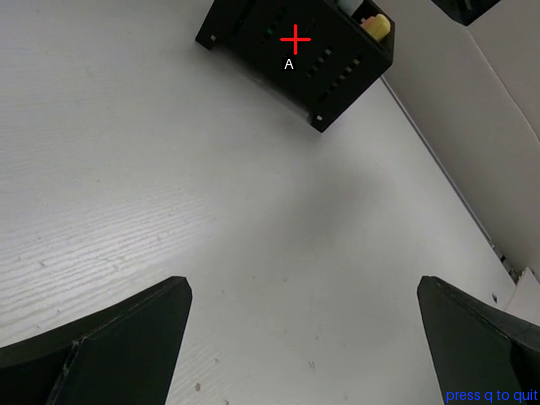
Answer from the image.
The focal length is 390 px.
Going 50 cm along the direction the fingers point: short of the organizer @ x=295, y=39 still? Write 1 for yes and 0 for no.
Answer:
0
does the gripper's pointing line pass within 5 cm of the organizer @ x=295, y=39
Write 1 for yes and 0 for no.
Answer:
0
